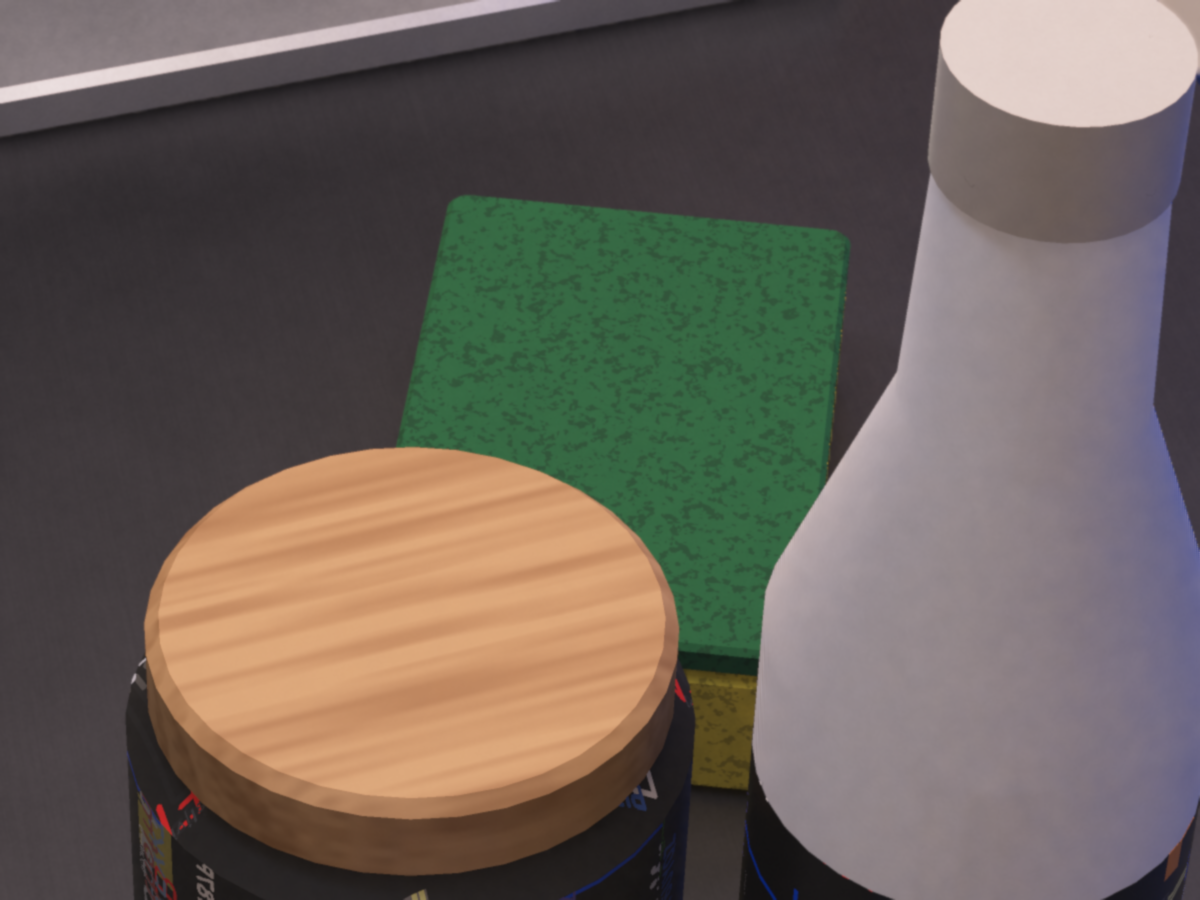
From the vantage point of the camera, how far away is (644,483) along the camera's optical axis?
29.95 inches

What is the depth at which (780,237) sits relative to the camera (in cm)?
81.2

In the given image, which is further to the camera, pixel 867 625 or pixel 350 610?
pixel 350 610

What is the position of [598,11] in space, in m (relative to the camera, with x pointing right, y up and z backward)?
(0.000, 0.088, -0.909)

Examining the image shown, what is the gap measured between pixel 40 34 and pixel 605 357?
163 mm

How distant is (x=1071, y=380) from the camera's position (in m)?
0.54

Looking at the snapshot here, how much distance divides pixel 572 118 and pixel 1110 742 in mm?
349

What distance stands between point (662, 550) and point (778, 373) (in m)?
0.05

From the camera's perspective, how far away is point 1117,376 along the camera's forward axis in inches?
21.31

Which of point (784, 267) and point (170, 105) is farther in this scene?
point (170, 105)

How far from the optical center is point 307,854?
0.61 m

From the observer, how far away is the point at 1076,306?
0.53 metres

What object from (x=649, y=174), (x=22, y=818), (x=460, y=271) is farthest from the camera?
(x=649, y=174)

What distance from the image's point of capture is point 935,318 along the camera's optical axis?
21.31 inches

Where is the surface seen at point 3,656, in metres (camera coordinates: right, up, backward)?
(-0.102, -0.035, -0.772)

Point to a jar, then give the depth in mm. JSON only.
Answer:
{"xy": [410, 694], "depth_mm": 619}

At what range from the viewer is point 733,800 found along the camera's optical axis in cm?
75.2

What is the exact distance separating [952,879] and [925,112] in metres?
0.34
